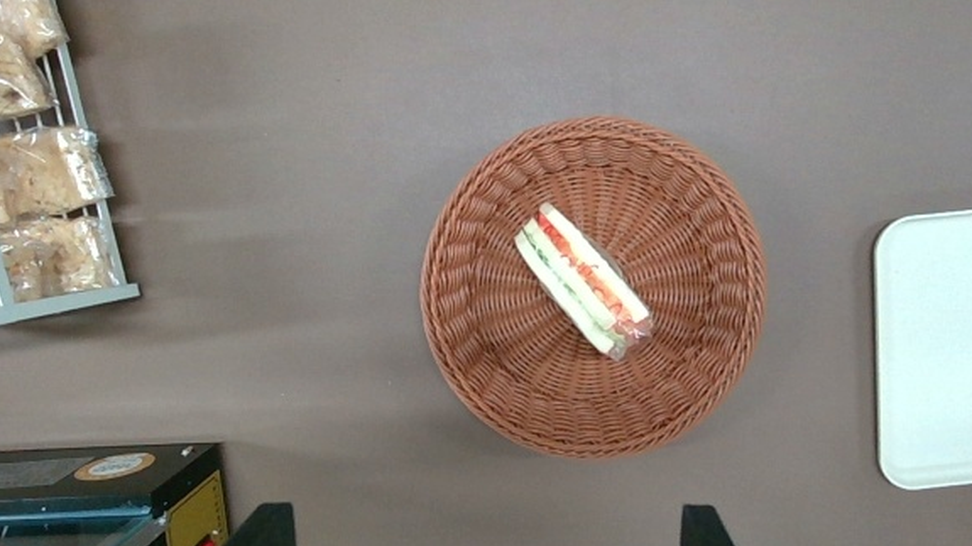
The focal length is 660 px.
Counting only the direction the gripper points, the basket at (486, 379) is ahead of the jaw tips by 42 cm.
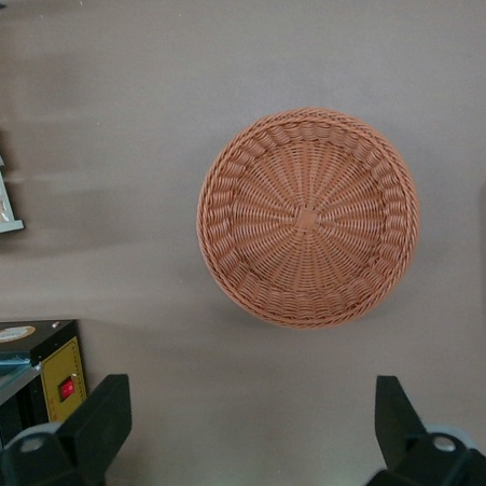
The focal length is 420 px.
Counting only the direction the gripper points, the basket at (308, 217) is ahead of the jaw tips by 44 cm.
